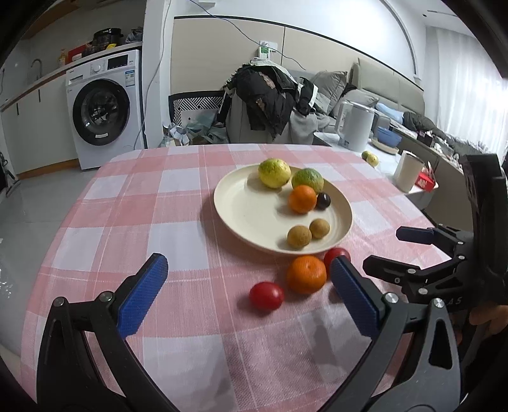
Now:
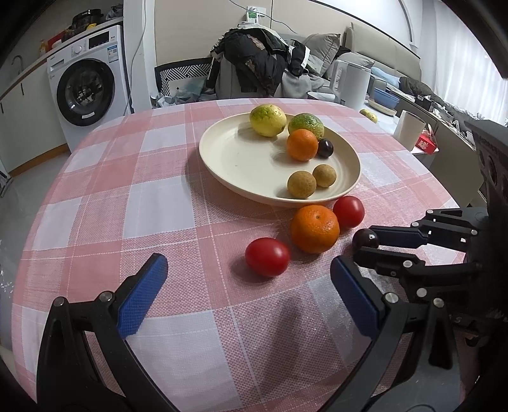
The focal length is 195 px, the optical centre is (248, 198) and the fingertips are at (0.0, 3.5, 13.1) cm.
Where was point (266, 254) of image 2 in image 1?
[266, 293]
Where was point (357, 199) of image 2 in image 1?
[344, 250]
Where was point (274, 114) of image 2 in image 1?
[280, 169]
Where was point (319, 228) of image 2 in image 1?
[309, 275]
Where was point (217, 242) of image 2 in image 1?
[226, 282]
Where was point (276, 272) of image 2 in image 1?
[272, 307]
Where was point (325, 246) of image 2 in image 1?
[314, 289]
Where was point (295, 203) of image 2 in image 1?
[292, 254]
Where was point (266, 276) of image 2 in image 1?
[265, 311]
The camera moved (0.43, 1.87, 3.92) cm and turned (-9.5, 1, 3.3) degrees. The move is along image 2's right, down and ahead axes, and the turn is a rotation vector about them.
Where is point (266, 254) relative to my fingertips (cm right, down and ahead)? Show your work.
Same point in image 1: (266, 293)
Lens distortion: small
With the camera's turn undone = (266, 293) rotated by (9.5, -1, -3.3) degrees = (266, 255)
Parallax in y = 255 - 254 = 1 px, too small to triangulate
Estimated depth: about 12.7 cm
Right of the camera: about 1.3 cm
Down from the camera: about 3.8 cm
From the fingertips = (right, down, depth) - fingertips = (1.3, 3.8, 12.7) - (0.0, 3.5, 13.1) = (1.3, 0.3, -0.4) cm
Would the fingertips close on that exact spot? yes
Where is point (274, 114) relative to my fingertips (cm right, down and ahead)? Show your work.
Same point in image 1: (280, 169)
Lens distortion: too large to triangulate
Estimated depth: about 24.8 cm
Right of the camera: about 3.6 cm
Down from the camera: about -11.5 cm
From the fingertips = (right, down, depth) - fingertips = (3.6, -11.5, 24.8) - (0.0, 3.5, 13.1) = (3.6, -15.0, 11.7) cm
Would the fingertips close on that exact spot? no
